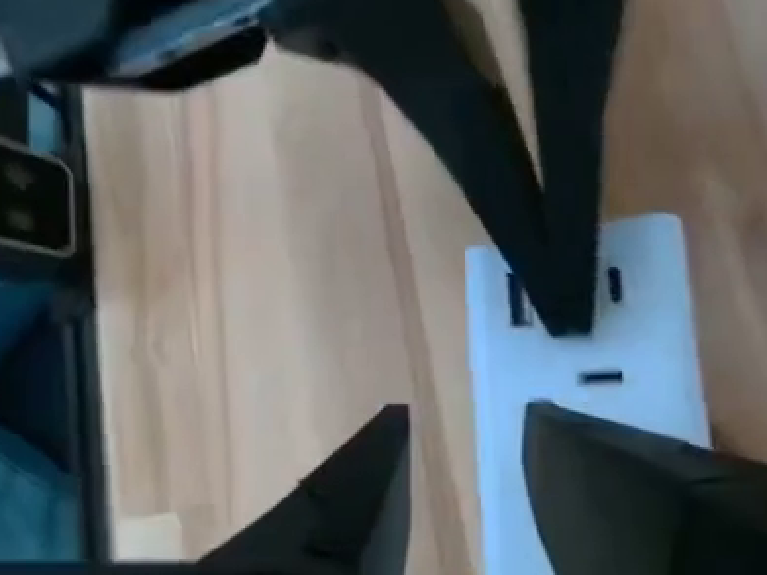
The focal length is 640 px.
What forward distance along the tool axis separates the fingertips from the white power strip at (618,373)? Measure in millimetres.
17 millimetres
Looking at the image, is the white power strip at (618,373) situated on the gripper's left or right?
Right
